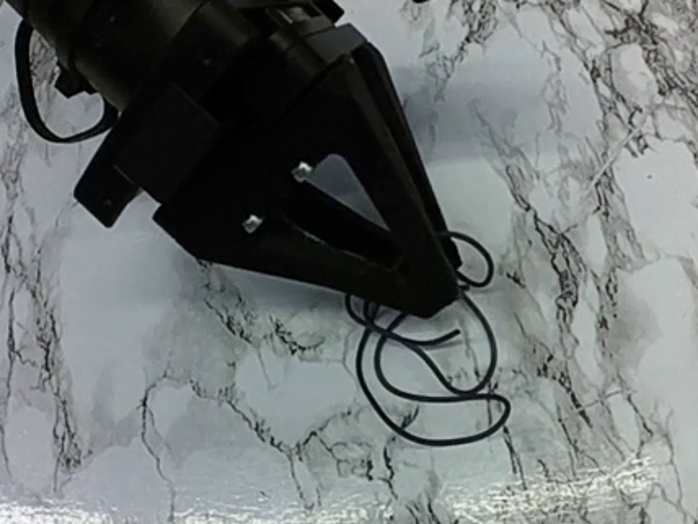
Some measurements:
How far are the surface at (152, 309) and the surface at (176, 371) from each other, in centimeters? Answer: 2.8 centimeters
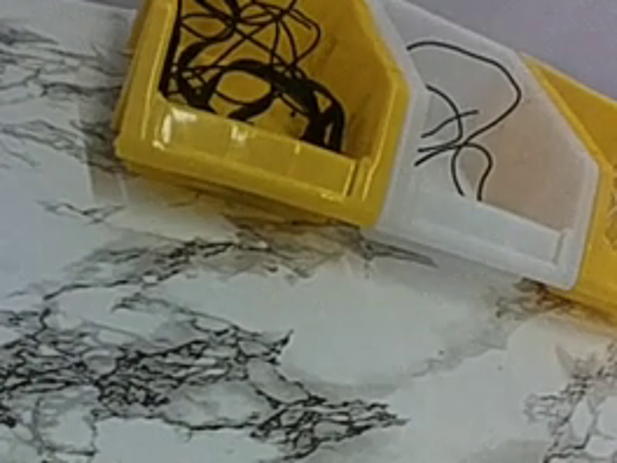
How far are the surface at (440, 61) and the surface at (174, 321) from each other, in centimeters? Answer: 28.2 centimeters
